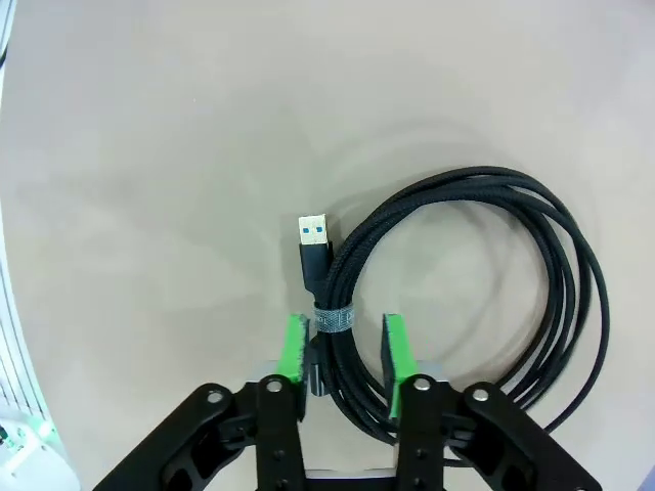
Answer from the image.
please estimate depth for the coil seen at (481, 296)
Roughly is fine. Don't use digits.

One hundred eighty-four millimetres

Need depth of the spot at (586, 124) from the camera. Roughly is fine. Don't use digits.

One hundred sixty millimetres

what is distance of the spot at (446, 431) to the camera
Roughly is fine. Don't use digits.

Ninety-seven millimetres

Depth-wise, the spot at (139, 342) or the spot at (505, 53): which comes first?

The spot at (505, 53)

Depth of the spot at (76, 335) from the viewer? Roughly is fine. Don't use digits.

One hundred ninety-one millimetres

